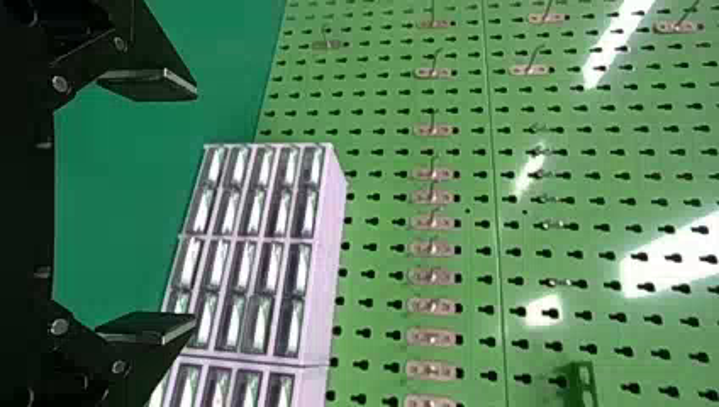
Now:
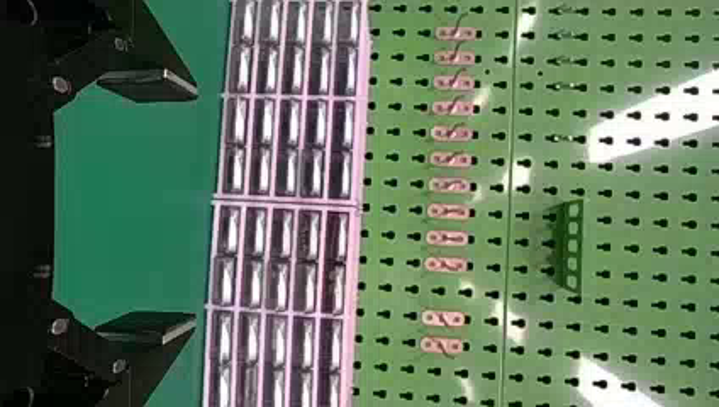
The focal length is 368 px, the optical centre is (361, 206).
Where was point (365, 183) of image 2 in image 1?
[334, 333]
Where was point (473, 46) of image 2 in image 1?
[452, 186]
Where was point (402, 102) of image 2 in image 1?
[378, 243]
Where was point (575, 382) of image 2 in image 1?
out of view
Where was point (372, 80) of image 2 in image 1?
[346, 220]
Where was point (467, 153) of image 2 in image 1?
[449, 299]
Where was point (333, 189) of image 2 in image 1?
[278, 344]
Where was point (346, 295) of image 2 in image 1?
out of view
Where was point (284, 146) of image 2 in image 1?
[231, 291]
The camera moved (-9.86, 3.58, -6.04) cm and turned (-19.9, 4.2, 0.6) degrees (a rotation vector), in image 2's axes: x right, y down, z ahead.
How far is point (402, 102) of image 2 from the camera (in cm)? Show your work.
Match in image 1: (378, 243)
Lens distortion: small
Corrected for the turn = (378, 243) rotated by (19.9, -4.2, -0.6) degrees = (351, 113)
Shift in x = 351 - 402 = -51 px
Pixels from centre = 351 - 361 = -10 px
Depth = (focal length * move right - pixels from centre * move ahead) / shift = (368 * (-9.86) - (-10) * (-6.04)) / (-51) = (-3628.48 - 60.4) / (-51) = -3688.88 / (-51) = 72.3 cm
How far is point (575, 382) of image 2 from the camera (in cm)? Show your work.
Match in image 1: out of view, so can't triangulate
Estimated depth ~ 67.2 cm
